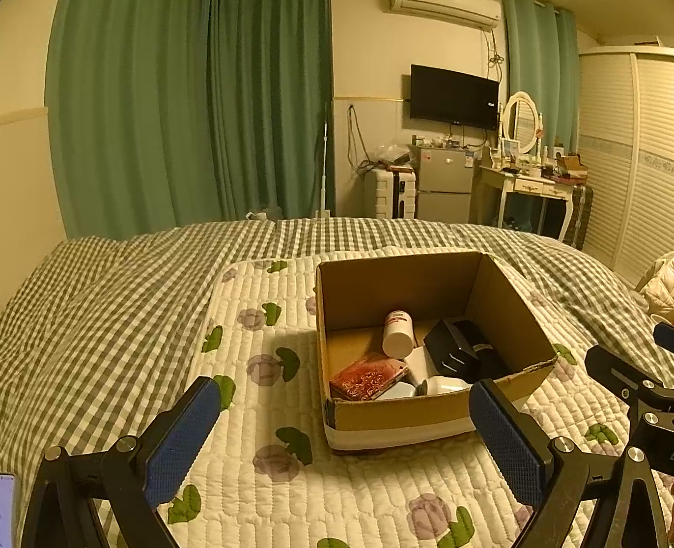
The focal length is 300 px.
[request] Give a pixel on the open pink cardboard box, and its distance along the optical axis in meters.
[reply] no open pink cardboard box in this image
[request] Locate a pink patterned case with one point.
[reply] column 369, row 376
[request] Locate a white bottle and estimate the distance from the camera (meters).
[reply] column 398, row 334, 0.327m
